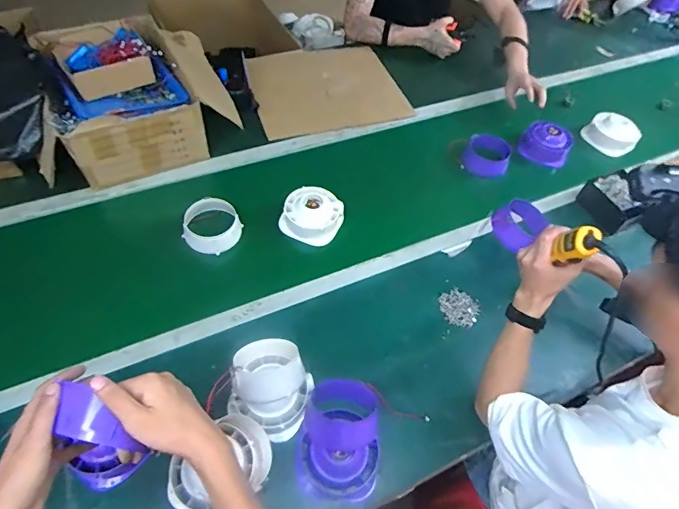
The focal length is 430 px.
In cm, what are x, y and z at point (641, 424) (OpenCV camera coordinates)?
(38.5, 21.7, 55.4)

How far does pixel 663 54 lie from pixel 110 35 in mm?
1839

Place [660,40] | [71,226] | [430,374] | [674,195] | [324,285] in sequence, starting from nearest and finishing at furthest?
[674,195]
[430,374]
[324,285]
[71,226]
[660,40]

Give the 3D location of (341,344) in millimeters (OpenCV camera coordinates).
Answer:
(3, 178, 855)

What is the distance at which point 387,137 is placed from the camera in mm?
1233

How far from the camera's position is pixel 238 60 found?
50.67 inches

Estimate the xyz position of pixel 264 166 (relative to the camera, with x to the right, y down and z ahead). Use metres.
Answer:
(-0.197, -0.231, 1.145)

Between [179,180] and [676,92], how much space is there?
1600mm

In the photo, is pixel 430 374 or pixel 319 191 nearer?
pixel 430 374

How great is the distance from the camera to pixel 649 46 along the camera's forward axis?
64.69 inches

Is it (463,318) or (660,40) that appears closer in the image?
(463,318)

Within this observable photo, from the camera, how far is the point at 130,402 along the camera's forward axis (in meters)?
0.417

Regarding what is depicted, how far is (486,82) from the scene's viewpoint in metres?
1.450

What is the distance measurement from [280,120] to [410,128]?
1.236 ft

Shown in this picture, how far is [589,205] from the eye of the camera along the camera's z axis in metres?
1.125

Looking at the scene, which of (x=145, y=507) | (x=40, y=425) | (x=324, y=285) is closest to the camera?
(x=40, y=425)

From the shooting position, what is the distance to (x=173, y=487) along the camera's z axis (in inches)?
26.16

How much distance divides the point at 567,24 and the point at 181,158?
1585mm

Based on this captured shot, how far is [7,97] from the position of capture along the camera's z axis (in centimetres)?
91.7

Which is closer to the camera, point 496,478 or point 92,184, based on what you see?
point 496,478

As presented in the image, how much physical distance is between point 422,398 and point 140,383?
1.749 feet

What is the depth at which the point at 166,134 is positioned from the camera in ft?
3.291

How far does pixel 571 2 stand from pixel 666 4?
0.401m
